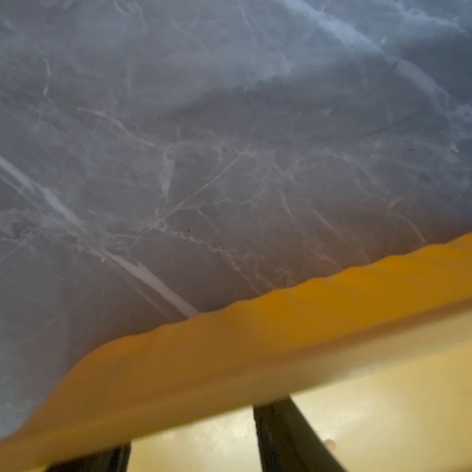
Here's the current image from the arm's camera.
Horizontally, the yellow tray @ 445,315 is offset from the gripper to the right.
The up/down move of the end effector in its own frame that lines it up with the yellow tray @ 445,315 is 5.1 cm up.
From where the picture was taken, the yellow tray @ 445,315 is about 5.1 cm away.
